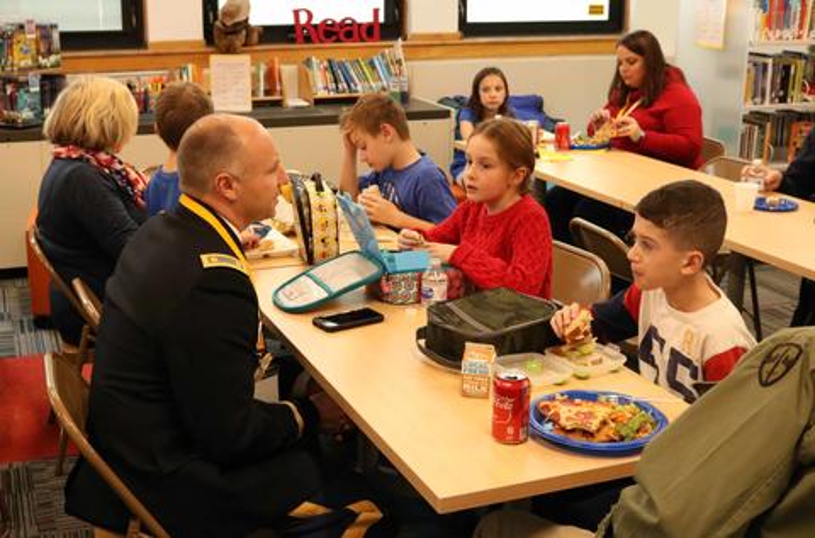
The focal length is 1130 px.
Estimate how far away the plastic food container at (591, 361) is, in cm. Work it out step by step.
Opposite edges: (549, 356), (622, 353)
Actual size ~ 16.8 cm
Apparent size = sqrt((622 - 549)**2 + (356 - 353)**2) = 73 px
Depth = focal length * actual size / apparent size = 1130 * 16.8 / 73 = 260.1 cm
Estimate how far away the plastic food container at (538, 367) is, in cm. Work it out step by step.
Opposite edges: (495, 370), (572, 370)
Actual size ~ 17.6 cm
Apparent size = 572 - 495 = 77 px
Depth = focal length * actual size / apparent size = 1130 * 17.6 / 77 = 258.3 cm
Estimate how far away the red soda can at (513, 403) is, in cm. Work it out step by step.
Opposite edges: (512, 371), (509, 444)
Actual size ~ 14.2 cm
Apparent size = sqrt((512 - 509)**2 + (444 - 371)**2) = 73 px
Depth = focal length * actual size / apparent size = 1130 * 14.2 / 73 = 219.8 cm
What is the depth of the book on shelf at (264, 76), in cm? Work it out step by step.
Opposite edges: (268, 59), (268, 98)
Actual size ~ 22.8 cm
Apparent size = 98 - 59 = 39 px
Depth = focal length * actual size / apparent size = 1130 * 22.8 / 39 = 660.6 cm
